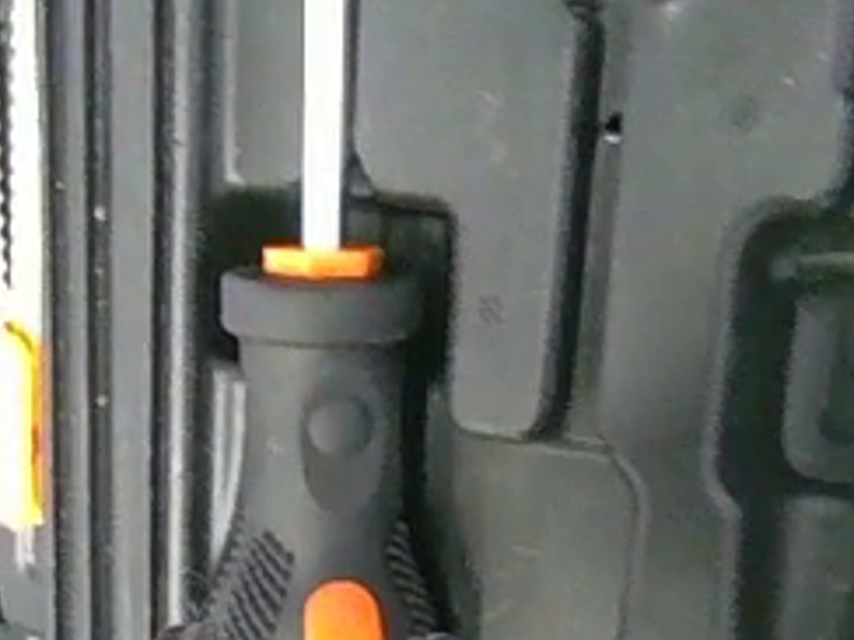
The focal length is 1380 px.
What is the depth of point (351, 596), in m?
0.17
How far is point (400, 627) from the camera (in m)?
0.18
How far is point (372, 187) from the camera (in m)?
0.17
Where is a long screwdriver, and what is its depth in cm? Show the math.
Pixel: (320, 603)
Opposite edges: (222, 299), (418, 299)
Size in pixels = 418 − 222 = 196 px
Physical size ≈ 2.5 cm
Distance = focal length × physical size / size in pixels = 1380 × 2.5 / 196 = 17.6 cm
